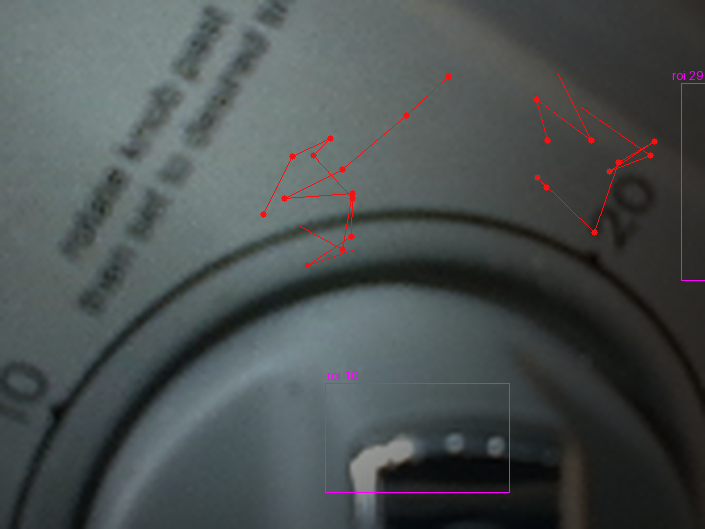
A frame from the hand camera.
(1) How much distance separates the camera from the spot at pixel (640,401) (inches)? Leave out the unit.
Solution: 3.0
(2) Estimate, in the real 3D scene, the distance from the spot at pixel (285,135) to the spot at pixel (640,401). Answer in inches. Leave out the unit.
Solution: 1.1
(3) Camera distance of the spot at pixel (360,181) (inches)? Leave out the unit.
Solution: 2.7
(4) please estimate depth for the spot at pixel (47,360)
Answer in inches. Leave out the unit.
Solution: 2.6
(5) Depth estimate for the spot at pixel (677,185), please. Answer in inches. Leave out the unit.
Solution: 2.9
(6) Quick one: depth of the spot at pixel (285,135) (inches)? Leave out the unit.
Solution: 2.6
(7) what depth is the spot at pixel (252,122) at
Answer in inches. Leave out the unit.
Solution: 2.6
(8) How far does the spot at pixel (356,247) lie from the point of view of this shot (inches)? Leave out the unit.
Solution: 2.7
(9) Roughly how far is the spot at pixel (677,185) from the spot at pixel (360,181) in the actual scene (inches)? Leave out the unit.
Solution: 0.7
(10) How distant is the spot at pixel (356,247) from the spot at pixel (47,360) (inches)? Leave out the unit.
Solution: 0.7
